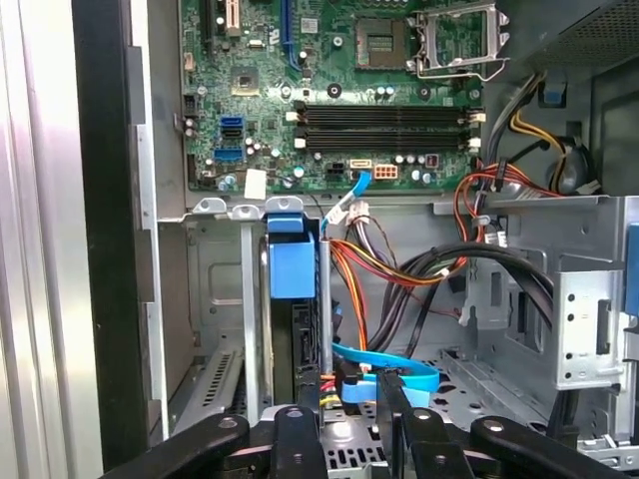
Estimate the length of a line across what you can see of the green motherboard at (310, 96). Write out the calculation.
True span ≈ 24.3 cm
Opposite edges: (184, 96), (480, 96)
Apparent span = 480 − 184 = 296 px
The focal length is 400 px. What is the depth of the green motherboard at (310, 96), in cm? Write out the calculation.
Depth = focal length × true span ÷ apparent span = 400 × 24.3 ÷ 296 = 32.8 cm
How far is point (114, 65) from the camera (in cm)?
15.8
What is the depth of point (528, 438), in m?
0.10
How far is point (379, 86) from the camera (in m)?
0.33
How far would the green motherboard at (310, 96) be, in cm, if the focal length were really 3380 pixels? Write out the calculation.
Depth = focal length × true span ÷ apparent span = 3380 × 24.3 ÷ 296 = 277.5 cm
